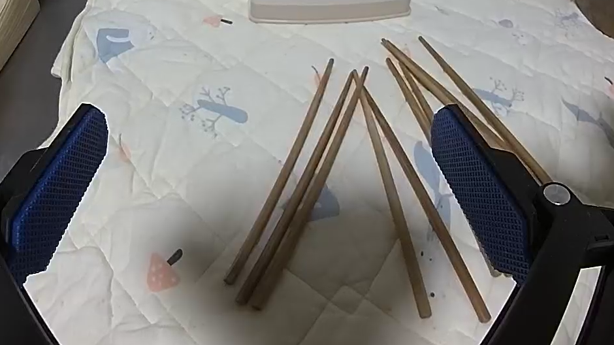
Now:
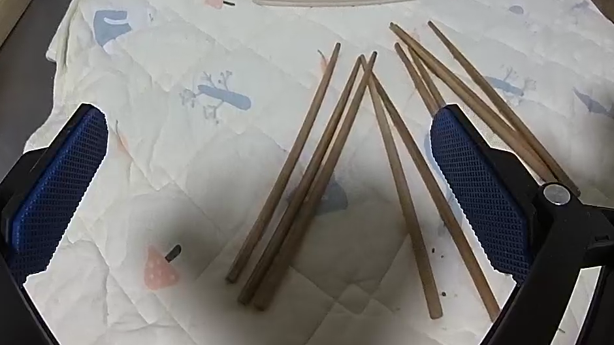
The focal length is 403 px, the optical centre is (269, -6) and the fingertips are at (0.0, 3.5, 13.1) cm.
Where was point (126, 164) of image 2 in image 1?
[129, 174]
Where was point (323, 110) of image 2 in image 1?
[317, 123]
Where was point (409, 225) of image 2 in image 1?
[399, 230]
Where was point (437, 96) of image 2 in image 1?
[427, 108]
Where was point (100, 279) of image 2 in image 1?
[105, 282]
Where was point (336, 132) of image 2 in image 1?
[329, 144]
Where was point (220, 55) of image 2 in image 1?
[218, 72]
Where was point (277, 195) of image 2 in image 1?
[272, 202]
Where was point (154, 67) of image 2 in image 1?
[155, 83]
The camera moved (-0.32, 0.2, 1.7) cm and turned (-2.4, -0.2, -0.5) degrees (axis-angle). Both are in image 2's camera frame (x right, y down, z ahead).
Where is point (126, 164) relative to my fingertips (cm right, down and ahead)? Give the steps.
In image 1: (129, 174)
Lens distortion: too large to triangulate
Depth ≈ 26.0 cm
Right of the camera ≈ -10.3 cm
Down from the camera ≈ 12.3 cm
From the fingertips = (right, down, depth) - fingertips = (-10.3, 12.3, 26.0) - (0.0, 3.5, 13.1) = (-10.3, 8.8, 12.9) cm
If I closed now, would that point be between the fingertips? no
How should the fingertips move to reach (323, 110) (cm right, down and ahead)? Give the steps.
In image 1: (317, 123)
Lens distortion: small
Corrected for the turn = (317, 123) rotated by (2.4, 0.2, 0.5) degrees = (317, 105)
Parallax in x = 317 - 323 = -6 px, too small to triangulate
Depth ≈ 31.1 cm
Right of the camera ≈ 4.4 cm
Down from the camera ≈ 9.3 cm
From the fingertips = (right, down, depth) - fingertips = (4.4, 9.3, 31.1) - (0.0, 3.5, 13.1) = (4.4, 5.8, 18.0) cm
If I closed now, would that point be between the fingertips? no
